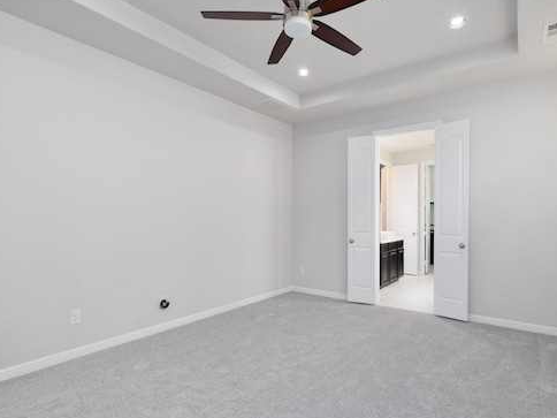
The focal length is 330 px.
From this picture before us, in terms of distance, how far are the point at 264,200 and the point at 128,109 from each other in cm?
222

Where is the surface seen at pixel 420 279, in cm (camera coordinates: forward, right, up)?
(632, 281, -139)

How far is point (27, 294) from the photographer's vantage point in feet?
9.45

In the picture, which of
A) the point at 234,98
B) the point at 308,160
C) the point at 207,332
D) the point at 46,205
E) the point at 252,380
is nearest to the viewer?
the point at 252,380

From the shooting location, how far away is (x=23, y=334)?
2.85m

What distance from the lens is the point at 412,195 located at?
22.9 feet

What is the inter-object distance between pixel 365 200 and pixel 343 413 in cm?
313

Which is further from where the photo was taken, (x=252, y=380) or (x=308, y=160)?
(x=308, y=160)

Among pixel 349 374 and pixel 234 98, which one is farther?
pixel 234 98

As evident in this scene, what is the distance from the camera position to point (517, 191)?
11.5 feet

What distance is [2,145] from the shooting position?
2.80 meters

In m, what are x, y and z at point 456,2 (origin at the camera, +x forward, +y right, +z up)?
(2.69, 1.47, 1.70)

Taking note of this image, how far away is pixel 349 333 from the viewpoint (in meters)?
3.47

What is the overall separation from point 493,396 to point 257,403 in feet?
5.27

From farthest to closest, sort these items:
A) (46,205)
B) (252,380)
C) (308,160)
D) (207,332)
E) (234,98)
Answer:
1. (308,160)
2. (234,98)
3. (207,332)
4. (46,205)
5. (252,380)

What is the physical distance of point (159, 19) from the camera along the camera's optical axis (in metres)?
3.16

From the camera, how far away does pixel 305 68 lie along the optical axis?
3.98 meters

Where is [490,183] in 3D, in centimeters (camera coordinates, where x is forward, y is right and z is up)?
(368, 246, 29)

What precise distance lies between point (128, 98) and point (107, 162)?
71 centimetres

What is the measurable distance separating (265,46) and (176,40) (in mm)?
860

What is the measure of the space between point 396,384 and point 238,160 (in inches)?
134

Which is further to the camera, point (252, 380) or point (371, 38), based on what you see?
point (371, 38)

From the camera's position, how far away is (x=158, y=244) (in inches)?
149
